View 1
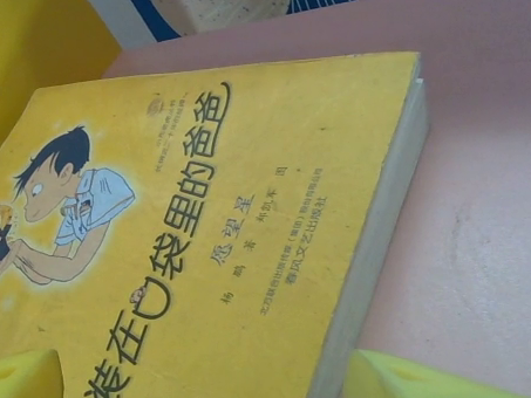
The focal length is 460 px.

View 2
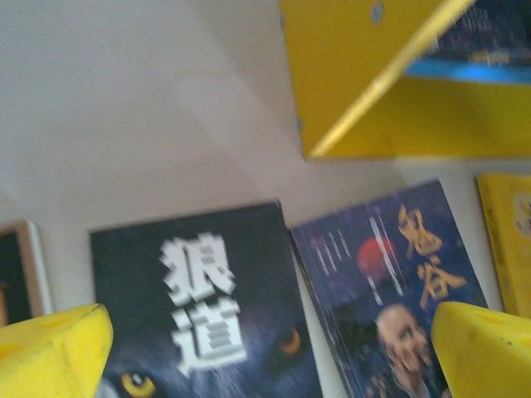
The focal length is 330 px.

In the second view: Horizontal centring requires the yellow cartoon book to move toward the left.
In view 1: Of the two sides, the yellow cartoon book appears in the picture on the left.
